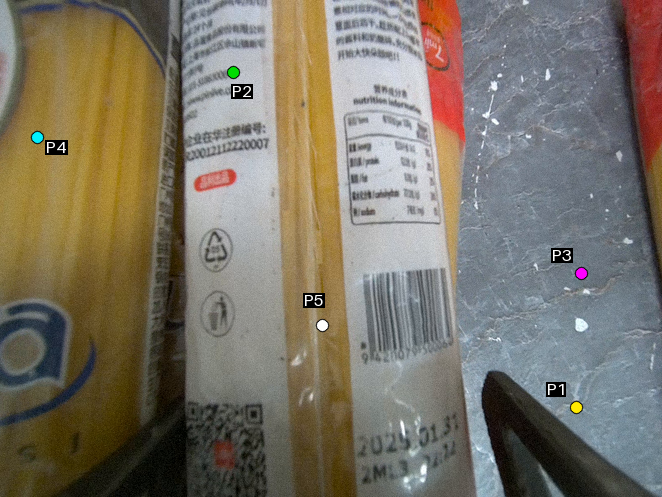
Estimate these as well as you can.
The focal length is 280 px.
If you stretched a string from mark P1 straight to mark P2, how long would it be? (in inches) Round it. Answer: 8
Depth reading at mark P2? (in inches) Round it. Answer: 3
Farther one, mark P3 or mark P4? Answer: mark P3
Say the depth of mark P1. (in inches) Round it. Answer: 5
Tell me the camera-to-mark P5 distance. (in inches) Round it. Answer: 3
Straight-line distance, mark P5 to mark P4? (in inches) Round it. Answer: 3
